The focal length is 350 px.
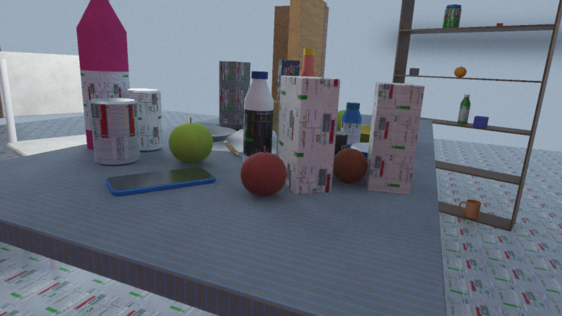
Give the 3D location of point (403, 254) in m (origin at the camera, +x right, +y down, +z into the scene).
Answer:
(0.122, 0.097, 0.351)

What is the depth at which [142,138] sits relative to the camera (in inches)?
27.45

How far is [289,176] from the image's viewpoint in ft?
1.74

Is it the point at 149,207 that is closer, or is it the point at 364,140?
the point at 149,207

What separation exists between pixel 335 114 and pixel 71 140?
1.59 m

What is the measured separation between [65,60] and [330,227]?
1.74 meters

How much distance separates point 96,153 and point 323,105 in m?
0.40

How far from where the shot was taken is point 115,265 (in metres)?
0.33

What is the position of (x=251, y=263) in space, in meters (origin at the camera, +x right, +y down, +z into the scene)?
(-0.027, 0.097, 0.323)

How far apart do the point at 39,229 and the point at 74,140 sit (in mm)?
1488

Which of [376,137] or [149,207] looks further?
[376,137]

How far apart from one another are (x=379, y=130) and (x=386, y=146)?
25 mm

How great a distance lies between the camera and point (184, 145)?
607mm

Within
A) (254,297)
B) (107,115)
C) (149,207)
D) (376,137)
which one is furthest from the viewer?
(107,115)

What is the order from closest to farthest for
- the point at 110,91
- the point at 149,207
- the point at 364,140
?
the point at 149,207 < the point at 110,91 < the point at 364,140

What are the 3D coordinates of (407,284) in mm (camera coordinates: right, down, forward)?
(108, 108, 302)

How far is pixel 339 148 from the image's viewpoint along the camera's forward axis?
0.61 m

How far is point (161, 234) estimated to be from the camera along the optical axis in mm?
371

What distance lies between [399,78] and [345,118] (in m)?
1.75

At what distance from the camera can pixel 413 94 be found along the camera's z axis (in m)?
0.49

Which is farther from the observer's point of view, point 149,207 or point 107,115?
point 107,115

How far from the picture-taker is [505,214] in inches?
88.42

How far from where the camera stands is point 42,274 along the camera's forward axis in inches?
54.84
